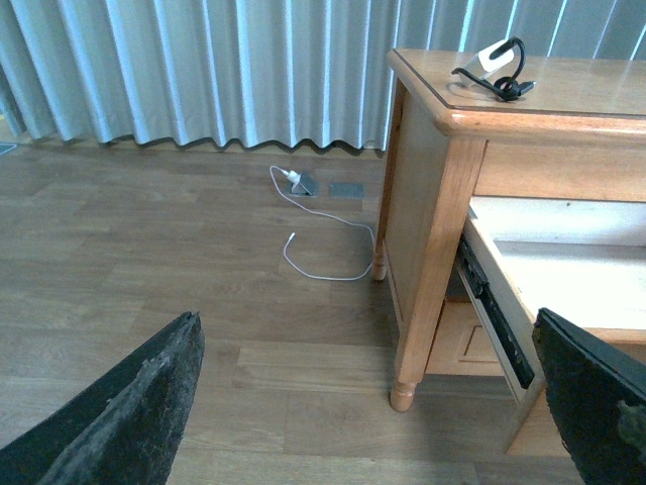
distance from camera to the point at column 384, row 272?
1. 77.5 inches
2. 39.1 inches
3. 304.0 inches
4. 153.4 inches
2.
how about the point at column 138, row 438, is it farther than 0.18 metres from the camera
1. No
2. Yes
1.
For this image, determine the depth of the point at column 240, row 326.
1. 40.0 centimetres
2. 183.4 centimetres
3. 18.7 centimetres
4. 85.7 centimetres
4.
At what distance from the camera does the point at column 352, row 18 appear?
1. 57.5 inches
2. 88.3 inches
1.
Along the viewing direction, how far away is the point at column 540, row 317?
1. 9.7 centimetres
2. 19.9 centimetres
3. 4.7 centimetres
1.
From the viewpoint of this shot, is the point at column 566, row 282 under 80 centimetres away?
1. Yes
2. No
1.
